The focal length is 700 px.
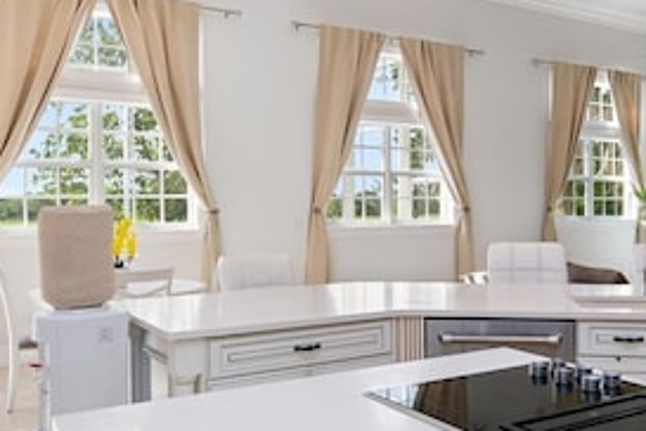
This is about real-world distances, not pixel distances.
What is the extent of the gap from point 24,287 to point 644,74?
7171 mm

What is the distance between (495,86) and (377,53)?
1.57 m

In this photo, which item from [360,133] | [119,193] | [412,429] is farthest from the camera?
[360,133]

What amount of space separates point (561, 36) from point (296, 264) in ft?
13.6

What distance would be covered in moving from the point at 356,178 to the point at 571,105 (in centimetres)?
277

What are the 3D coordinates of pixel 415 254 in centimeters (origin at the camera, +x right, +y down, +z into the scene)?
(93, 38, 685)

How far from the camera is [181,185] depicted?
5.87 meters

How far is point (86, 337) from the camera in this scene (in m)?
2.36

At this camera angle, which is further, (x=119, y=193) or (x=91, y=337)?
(x=119, y=193)

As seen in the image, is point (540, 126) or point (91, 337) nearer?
point (91, 337)

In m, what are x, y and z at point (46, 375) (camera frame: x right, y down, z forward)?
(-0.87, 0.51, 2.34)

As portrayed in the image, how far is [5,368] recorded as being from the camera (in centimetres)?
526

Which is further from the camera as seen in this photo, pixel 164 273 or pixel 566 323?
pixel 164 273

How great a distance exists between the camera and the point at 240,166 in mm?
5941

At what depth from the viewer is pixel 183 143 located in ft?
18.5

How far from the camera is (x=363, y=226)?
21.7ft

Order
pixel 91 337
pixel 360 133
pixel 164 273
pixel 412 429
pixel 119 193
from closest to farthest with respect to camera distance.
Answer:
pixel 412 429
pixel 91 337
pixel 164 273
pixel 119 193
pixel 360 133

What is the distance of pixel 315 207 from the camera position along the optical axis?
6.22 metres

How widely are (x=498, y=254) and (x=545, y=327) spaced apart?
106 cm

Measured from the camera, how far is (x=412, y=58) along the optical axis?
6.63 m

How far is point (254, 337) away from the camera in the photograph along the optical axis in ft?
8.12

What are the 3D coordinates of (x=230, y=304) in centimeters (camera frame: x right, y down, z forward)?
(-36, 36, 290)

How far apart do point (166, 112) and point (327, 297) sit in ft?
9.88
